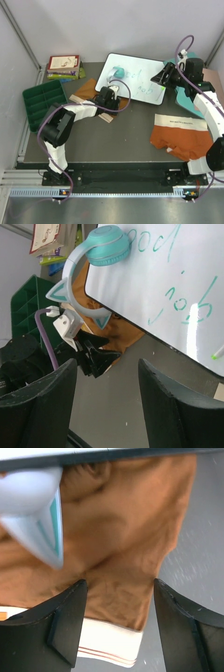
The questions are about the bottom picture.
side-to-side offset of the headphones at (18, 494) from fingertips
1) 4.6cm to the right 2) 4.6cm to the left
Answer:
2
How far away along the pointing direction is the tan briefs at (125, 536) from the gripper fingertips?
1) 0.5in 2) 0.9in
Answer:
2
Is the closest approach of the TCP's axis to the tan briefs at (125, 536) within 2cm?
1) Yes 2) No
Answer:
2
